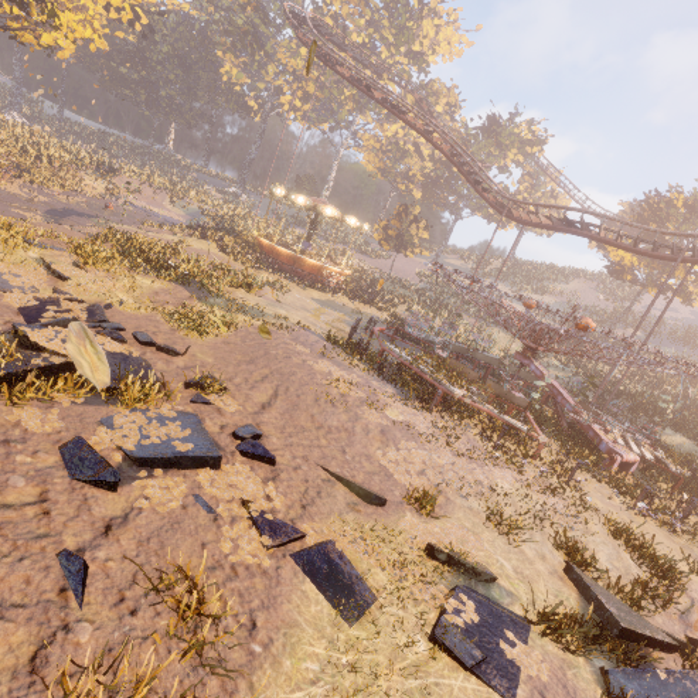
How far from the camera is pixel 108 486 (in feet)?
18.3

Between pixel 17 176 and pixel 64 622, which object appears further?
pixel 17 176

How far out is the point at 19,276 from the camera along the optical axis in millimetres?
11420

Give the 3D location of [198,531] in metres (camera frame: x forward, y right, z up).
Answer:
(5.60, -1.94, -2.35)

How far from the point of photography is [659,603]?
26.7 ft

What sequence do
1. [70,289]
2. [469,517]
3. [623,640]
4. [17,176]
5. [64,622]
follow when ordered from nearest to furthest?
1. [64,622]
2. [623,640]
3. [469,517]
4. [70,289]
5. [17,176]

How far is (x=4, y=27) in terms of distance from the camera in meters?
26.7

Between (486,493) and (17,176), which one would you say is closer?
(486,493)

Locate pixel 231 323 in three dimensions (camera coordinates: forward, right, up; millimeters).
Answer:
(14672, -3883, 798)

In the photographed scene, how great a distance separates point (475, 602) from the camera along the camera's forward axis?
6.38m

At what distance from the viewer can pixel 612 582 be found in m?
8.62

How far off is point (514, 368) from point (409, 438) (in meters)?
12.8

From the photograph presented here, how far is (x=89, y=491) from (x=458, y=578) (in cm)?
543

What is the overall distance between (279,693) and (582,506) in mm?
9284

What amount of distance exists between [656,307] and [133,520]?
74235 millimetres

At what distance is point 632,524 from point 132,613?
37.5 ft

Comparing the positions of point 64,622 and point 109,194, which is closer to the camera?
point 64,622

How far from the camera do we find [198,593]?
15.1ft

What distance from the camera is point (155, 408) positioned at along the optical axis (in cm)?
794

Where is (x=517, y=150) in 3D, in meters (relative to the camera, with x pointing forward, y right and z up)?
(56.87, 19.95, 23.54)

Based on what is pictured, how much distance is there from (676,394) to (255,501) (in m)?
39.3

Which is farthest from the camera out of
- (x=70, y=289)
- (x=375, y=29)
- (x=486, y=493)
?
(x=375, y=29)

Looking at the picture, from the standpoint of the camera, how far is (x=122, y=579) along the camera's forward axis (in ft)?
14.8
